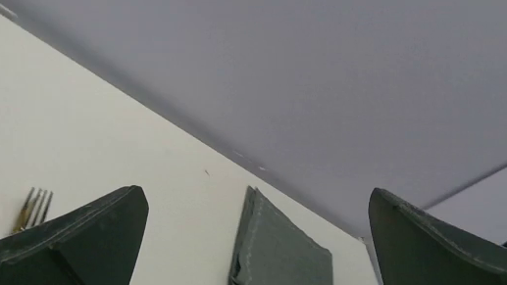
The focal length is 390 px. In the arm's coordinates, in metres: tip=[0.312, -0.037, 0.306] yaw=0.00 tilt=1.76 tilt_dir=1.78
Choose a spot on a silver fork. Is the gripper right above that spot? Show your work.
Silver fork: pixel (33, 213)
Where the gripper would land: below the picture
Gap right in the picture ≈ -0.025 m
Gap up in the picture ≈ 0.169 m
Picture right, in the arm's axes = (cos(yaw), sin(yaw)) = (cos(0.00), sin(0.00)) = (1.000, 0.000)
Picture up, in the arm's axes = (-sin(yaw), cos(yaw)) = (0.000, 1.000)
Move = gap right * picture right + gap up * picture up = -0.025 * (1.000, 0.000) + 0.169 * (0.000, 1.000) = (-0.025, 0.169) m
Target = tip + move = (0.312, -0.037) + (-0.025, 0.169) = (0.287, 0.132) m
Length of the move = sqrt((-0.025)^2 + 0.169^2) = 0.171 m
Lined up (within 0.02 m)? 0.171 >= 0.02, so no
